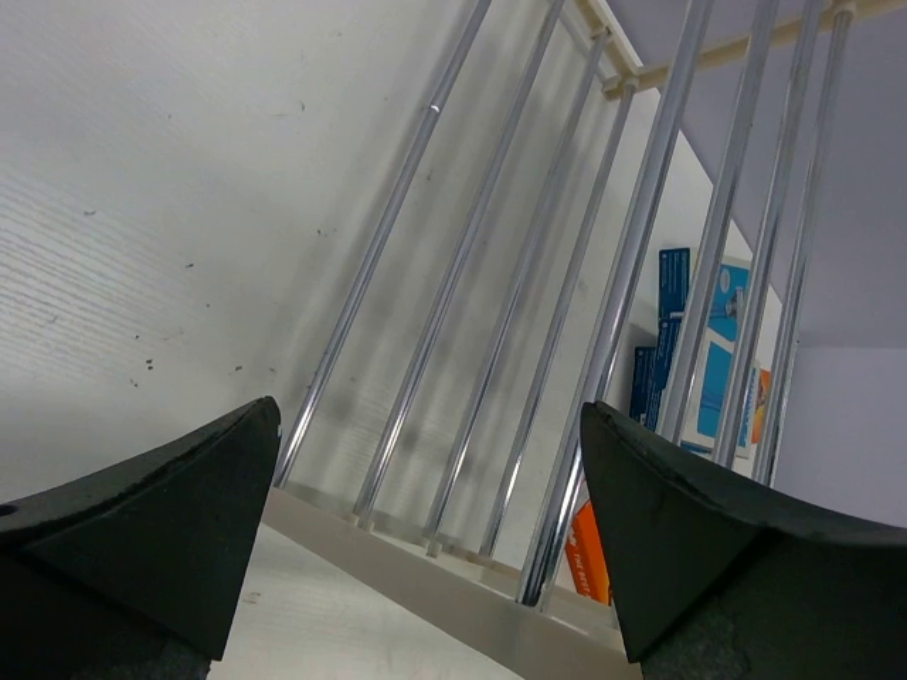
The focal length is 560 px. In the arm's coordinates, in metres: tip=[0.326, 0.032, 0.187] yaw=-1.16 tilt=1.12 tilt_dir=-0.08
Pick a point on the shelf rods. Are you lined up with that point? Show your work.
Shelf rods: pixel (451, 278)
Where the gripper would land if lowered vertically: (202, 386)
Error right in the picture ≈ 0.167 m
Error up in the picture ≈ 0.072 m
Picture right, in the arm's axes = (cos(yaw), sin(yaw)) = (cos(-1.16), sin(-1.16)) = (0.399, -0.917)
Picture up, in the arm's axes = (-sin(yaw), cos(yaw)) = (0.917, 0.399)
Move = error right × picture right + error up × picture up = 0.167 × (0.399, -0.917) + 0.072 × (0.917, 0.399) = (0.133, -0.124) m
Target = tip + move = (0.326, 0.032) + (0.133, -0.124) = (0.459, -0.092) m
Length of the move = √(0.133² + (-0.124)²) = 0.182 m
Lined up (within 0.02 m)? 0.182 ≥ 0.02, so no
